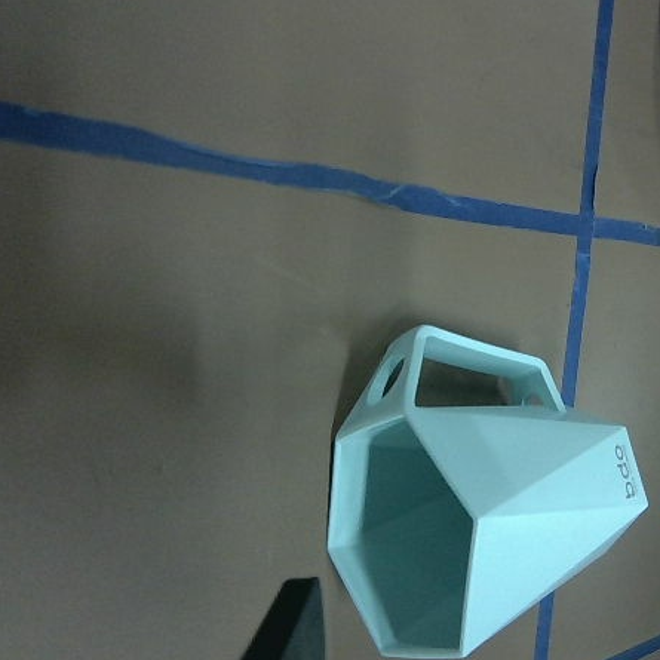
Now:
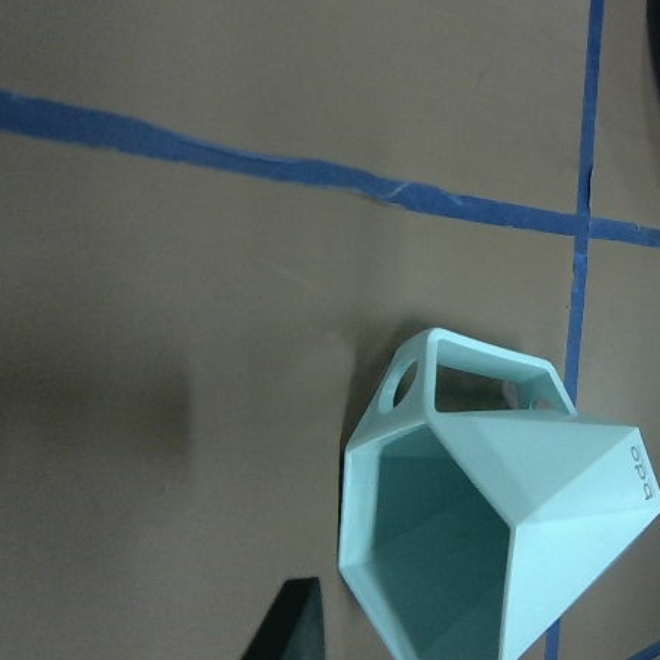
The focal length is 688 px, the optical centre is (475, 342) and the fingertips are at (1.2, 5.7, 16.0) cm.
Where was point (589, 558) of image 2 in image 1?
[560, 552]
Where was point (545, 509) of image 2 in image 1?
[512, 504]
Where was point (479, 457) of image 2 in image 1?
[451, 451]
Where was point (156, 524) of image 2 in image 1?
[154, 501]
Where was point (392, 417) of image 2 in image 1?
[378, 409]
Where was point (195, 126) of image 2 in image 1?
[194, 135]
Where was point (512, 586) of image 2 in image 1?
[474, 576]
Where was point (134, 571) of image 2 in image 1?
[133, 543]
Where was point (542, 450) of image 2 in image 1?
[515, 446]
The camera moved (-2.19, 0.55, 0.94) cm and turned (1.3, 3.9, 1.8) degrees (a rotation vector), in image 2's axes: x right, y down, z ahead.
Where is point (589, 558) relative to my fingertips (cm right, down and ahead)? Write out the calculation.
Same point in image 1: (560, 552)
Lens distortion: small
Without the rotation = (560, 552) rotated by (-1.3, -3.9, -1.8) degrees = (520, 566)
Shift in x = 520 - 589 = -69 px
Pixels from centre = 520 - 475 = 45 px
Depth = (focal length * move right - pixels from centre * move ahead) / shift = (688 * (-2.19) - 45 * 0.94) / (-69) = (-1506.72 - 42.3) / (-69) = -1549.02 / (-69) = 22.4 cm
Right of the camera = (x - centre x) * depth / focal length = (589 - 475) * 22.4 / 688 = 3.7 cm
Down from the camera = (y - centre y) * depth / focal length = (558 - 342) * 22.4 / 688 = 7.0 cm
From the fingertips = (right, down, depth) - fingertips = (3.7, 7.0, 22.4) - (1.2, 5.7, 16.0) = (2.5, 1.3, 6.4) cm
Between the fingers? no
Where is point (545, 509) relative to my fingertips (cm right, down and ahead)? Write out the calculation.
Same point in image 1: (512, 504)
Lens distortion: small
Without the rotation = (512, 504) rotated by (-1.3, -3.9, -1.8) degrees = (471, 520)
Shift in x = 471 - 545 = -74 px
Pixels from centre = 471 - 475 = -4 px
Depth = (focal length * move right - pixels from centre * move ahead) / shift = (688 * (-2.19) - (-4) * 0.94) / (-74) = (-1506.72 - (-3.76)) / (-74) = -1502.96 / (-74) = 20.3 cm
Right of the camera = (x - centre x) * depth / focal length = (545 - 475) * 20.3 / 688 = 2.1 cm
Down from the camera = (y - centre y) * depth / focal length = (509 - 342) * 20.3 / 688 = 4.9 cm
From the fingertips = (right, down, depth) - fingertips = (2.1, 4.9, 20.3) - (1.2, 5.7, 16.0) = (0.9, -0.8, 4.3) cm
Between the fingers? no
